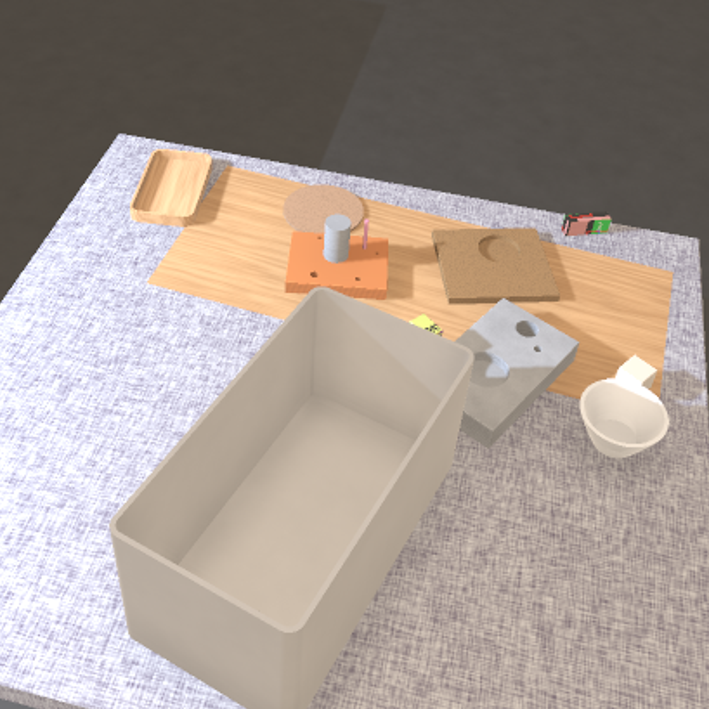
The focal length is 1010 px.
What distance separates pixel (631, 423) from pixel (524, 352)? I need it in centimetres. 12.4
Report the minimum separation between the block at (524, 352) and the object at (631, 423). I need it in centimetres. 4.5
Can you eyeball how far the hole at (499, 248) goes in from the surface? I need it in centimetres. 0.6
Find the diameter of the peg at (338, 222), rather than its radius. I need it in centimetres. 2.8
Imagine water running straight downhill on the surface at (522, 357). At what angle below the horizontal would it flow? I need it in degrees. 0
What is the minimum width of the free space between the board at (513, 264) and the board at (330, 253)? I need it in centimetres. 5.6
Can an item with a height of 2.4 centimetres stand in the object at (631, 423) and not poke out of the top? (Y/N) Y
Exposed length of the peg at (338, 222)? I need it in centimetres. 4.8
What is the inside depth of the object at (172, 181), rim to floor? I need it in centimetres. 1.2
